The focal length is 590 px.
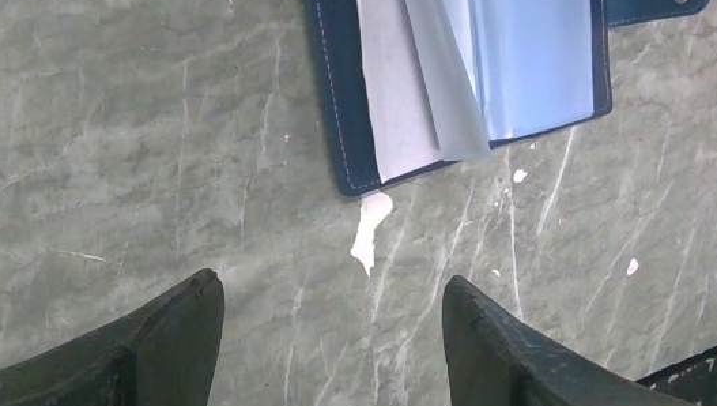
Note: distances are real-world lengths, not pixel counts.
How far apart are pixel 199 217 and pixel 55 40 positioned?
71 mm

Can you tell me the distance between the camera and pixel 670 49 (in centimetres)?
31.9

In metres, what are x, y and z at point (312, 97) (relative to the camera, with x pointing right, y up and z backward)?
(-0.017, 0.039, -0.219)

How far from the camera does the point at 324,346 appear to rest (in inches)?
9.33

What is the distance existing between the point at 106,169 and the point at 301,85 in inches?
2.91

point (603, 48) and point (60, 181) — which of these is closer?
point (60, 181)

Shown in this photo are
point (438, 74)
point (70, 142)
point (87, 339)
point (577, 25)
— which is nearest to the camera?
point (87, 339)

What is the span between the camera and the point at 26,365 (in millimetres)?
85

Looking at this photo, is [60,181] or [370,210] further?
[370,210]

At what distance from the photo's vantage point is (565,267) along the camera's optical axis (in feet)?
0.992

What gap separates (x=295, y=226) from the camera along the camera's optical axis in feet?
0.731

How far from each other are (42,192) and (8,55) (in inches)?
1.62

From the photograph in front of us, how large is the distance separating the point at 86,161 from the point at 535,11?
186mm

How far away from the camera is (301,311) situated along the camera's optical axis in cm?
22.9

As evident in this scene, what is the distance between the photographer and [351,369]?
245 mm

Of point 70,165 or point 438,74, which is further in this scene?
point 438,74

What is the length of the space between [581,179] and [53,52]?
0.791 feet

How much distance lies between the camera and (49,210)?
18.1cm

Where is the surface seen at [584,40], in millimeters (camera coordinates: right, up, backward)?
(102, 73, -266)

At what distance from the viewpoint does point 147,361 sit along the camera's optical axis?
94 mm

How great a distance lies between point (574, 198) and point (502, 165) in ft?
0.176

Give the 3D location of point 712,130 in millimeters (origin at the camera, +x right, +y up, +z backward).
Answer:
(211, 43, -349)

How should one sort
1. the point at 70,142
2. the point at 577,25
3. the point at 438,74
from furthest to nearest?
the point at 577,25, the point at 438,74, the point at 70,142
